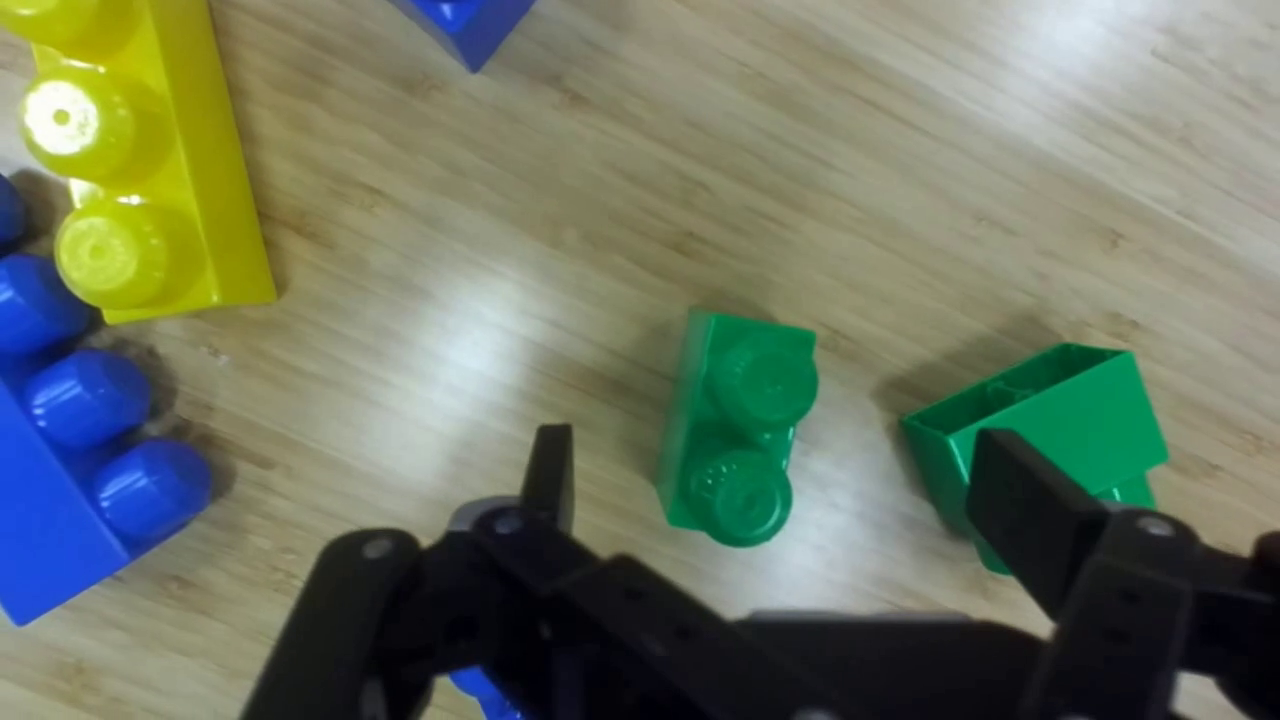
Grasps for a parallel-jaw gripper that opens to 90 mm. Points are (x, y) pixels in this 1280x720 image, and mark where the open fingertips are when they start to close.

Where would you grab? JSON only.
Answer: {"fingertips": [[644, 402], [820, 439]]}

